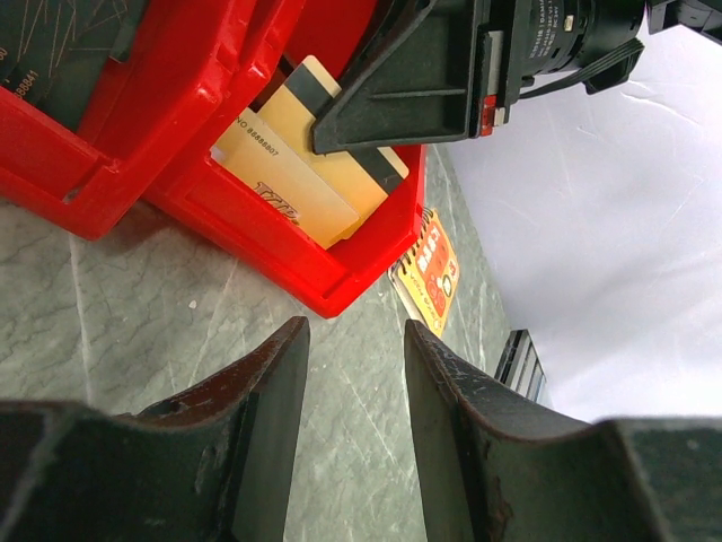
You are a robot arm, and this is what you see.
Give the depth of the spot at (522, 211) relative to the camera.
Approx. 54.2 centimeters
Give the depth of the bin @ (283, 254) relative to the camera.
Approx. 21.2 centimeters
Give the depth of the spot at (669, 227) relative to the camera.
Approx. 47.7 centimeters
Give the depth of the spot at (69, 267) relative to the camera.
Approx. 16.8 centimeters
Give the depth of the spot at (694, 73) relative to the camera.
Approx. 41.2 centimeters
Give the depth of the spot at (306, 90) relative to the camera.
Approx. 20.0 centimeters
